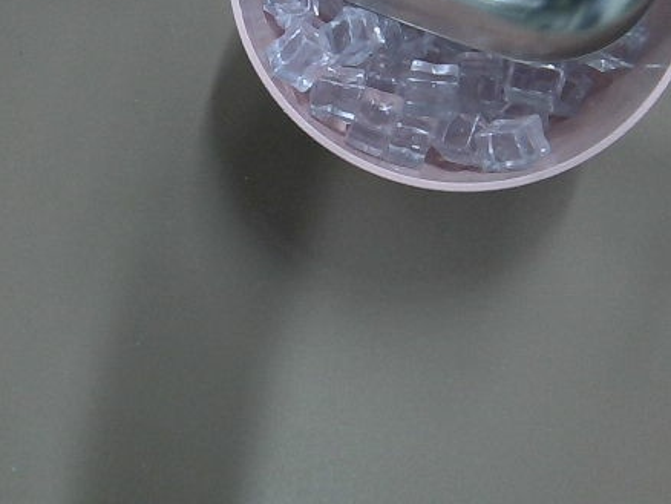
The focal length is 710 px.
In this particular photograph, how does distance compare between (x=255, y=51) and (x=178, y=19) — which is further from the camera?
(x=178, y=19)

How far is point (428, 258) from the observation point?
1.308ft

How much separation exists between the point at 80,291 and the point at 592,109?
28.5cm

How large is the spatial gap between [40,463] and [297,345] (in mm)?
157

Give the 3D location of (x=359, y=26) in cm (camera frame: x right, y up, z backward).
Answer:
(1.2, 10.9, -33.9)

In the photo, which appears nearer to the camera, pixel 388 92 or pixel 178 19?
pixel 388 92

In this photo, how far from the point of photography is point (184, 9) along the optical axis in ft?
1.30

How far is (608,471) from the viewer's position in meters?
0.40

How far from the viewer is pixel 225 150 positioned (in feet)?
1.30

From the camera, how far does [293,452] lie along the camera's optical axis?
39.5 centimetres

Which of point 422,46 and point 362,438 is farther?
point 362,438

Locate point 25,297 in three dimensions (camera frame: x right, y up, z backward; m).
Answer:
(-0.175, -0.026, -0.390)

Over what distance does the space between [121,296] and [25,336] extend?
0.193ft

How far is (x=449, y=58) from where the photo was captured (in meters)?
0.34

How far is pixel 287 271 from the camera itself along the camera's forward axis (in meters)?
0.40

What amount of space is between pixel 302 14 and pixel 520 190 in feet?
0.51

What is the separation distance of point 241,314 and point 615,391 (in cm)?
20.7

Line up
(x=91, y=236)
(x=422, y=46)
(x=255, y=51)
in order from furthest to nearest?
(x=91, y=236)
(x=422, y=46)
(x=255, y=51)

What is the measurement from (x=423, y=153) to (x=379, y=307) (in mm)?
93

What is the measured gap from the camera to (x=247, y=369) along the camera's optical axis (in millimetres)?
395

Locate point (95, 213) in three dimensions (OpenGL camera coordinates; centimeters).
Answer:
(-13.6, 2.2, -39.2)

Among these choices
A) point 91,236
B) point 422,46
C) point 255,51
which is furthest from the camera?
point 91,236

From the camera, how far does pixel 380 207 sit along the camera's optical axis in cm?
39.8
